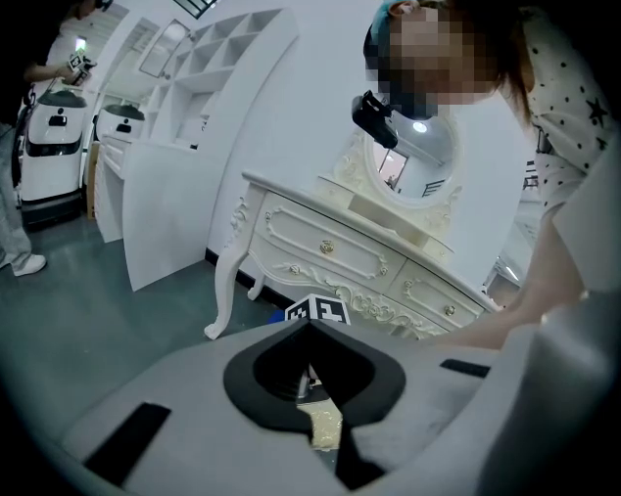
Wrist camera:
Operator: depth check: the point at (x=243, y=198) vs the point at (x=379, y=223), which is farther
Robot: the point at (x=379, y=223)
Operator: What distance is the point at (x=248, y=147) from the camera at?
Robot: ~30.2 inches
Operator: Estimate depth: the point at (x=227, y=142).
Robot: ~28.6 inches
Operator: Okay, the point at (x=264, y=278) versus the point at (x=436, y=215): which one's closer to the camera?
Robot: the point at (x=436, y=215)
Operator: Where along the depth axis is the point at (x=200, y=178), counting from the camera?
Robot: ~27.5 inches
